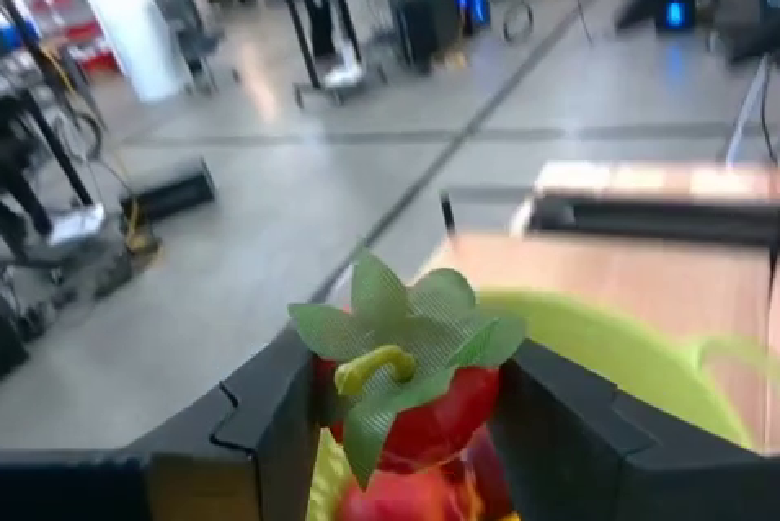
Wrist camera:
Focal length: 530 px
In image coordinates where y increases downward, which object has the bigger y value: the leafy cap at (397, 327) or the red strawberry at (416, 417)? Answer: The red strawberry.
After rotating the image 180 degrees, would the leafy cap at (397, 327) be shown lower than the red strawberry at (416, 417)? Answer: Yes.
